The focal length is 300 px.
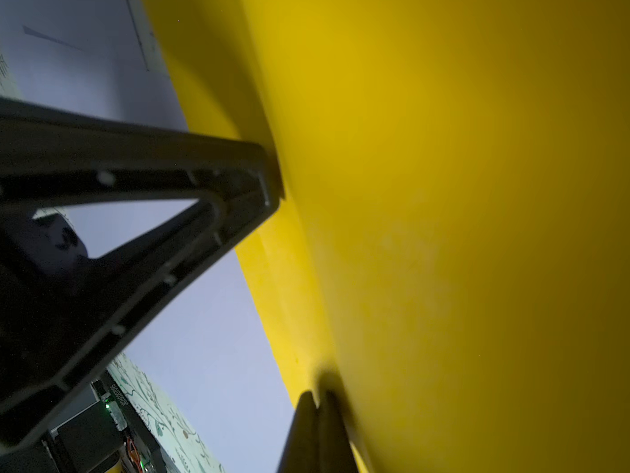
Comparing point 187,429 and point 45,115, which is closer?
point 45,115

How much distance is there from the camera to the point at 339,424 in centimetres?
7.8

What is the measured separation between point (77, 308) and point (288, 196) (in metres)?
0.052

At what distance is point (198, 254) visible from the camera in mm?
71

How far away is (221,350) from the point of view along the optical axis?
138 mm

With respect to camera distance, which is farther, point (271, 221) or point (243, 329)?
point (243, 329)

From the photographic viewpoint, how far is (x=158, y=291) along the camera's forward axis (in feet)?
0.233

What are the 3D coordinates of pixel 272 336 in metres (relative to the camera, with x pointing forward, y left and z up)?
(0.098, 0.014, -0.030)

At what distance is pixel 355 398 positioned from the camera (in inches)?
3.15

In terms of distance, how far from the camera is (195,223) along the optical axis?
69 mm

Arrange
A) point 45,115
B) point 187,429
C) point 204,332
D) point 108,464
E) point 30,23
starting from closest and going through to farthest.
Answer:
point 45,115, point 204,332, point 30,23, point 187,429, point 108,464

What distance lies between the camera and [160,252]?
7.0cm

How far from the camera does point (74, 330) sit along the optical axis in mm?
65

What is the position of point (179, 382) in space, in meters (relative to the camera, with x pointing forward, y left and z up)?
(0.199, 0.089, -0.089)

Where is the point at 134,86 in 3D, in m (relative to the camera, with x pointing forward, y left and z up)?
(0.112, 0.066, 0.051)

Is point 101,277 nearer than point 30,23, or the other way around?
point 101,277

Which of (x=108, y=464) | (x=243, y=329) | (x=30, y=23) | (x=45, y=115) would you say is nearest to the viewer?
(x=45, y=115)

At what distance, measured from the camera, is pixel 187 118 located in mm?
91

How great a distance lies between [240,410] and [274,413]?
0.104ft

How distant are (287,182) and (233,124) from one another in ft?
0.073

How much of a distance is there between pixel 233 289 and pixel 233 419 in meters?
0.083

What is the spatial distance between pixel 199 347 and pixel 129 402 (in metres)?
0.300

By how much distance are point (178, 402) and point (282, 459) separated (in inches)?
7.26
